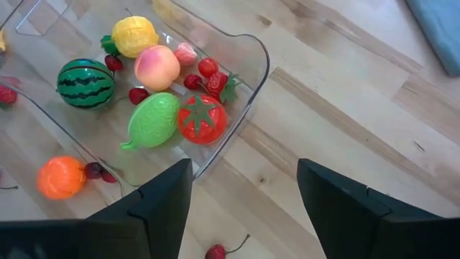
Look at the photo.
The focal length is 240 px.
In a photo editor, should I drag the red toy fruit at (208,67) right or left to bring it horizontally closer to the striped melon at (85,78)?
[1] left
[2] right
[1] left
Shove the striped melon away from the tomato at (202,111): does it go right or left in this picture?
[1] left
[2] right
[1] left
If y grows downward from the top of the photo, does the yellow fruit at (134,36) have a bigger y than the striped melon?
[1] no
[2] yes
[1] no
To tow the yellow fruit at (134,36) toward the nearer side edge of the picture, do you pull it right?
[1] yes
[2] no
[2] no
